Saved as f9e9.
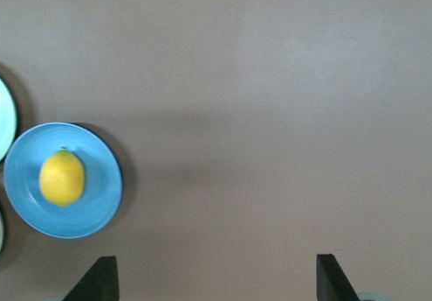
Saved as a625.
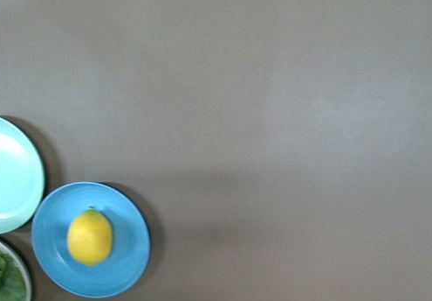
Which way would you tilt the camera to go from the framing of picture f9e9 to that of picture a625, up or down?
up
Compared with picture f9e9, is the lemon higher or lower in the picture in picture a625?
lower
